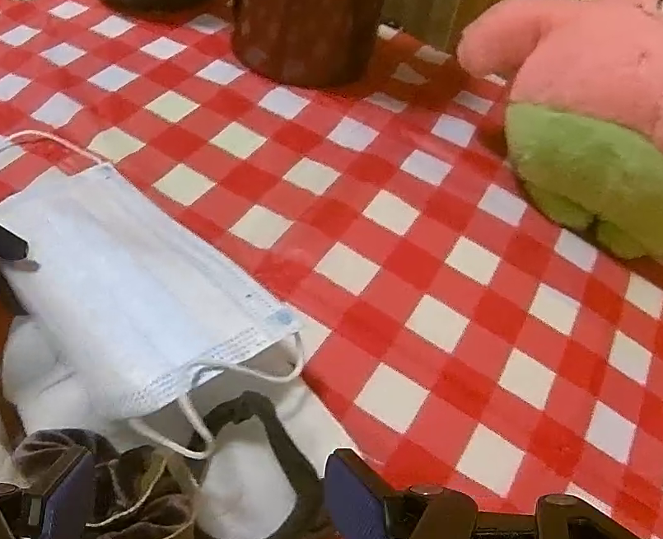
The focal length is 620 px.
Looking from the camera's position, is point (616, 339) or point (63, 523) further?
point (616, 339)

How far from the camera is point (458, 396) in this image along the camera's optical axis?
0.916ft

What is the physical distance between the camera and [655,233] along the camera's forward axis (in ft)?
1.13

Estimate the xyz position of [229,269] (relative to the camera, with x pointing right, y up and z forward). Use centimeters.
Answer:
(-4.4, 0.0, 26.6)

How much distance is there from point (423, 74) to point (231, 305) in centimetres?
30.9

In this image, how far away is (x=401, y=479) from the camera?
0.808 feet

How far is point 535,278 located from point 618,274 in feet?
0.22

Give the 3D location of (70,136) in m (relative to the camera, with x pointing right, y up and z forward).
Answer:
(-0.157, 0.084, 0.347)

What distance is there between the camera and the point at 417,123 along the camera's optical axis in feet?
1.38

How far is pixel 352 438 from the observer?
0.835 ft

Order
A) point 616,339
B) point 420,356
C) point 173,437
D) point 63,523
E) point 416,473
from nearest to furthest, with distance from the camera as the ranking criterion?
point 63,523, point 173,437, point 416,473, point 420,356, point 616,339

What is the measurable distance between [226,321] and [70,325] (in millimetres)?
64

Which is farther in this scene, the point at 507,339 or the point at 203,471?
the point at 507,339

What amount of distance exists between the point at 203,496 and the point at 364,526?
0.12m

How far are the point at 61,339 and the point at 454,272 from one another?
205 mm

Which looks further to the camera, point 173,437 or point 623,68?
point 623,68

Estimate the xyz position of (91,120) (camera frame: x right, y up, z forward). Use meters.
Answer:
(-0.148, 0.097, 0.360)

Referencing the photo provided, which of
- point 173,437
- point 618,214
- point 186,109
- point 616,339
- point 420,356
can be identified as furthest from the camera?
point 186,109

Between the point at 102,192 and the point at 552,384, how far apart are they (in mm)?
255

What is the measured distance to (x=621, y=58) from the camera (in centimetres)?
30.9

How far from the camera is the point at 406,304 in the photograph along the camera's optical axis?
311mm

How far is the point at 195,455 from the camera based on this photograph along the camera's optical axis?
0.689 ft

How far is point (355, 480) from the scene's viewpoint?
4.72 inches
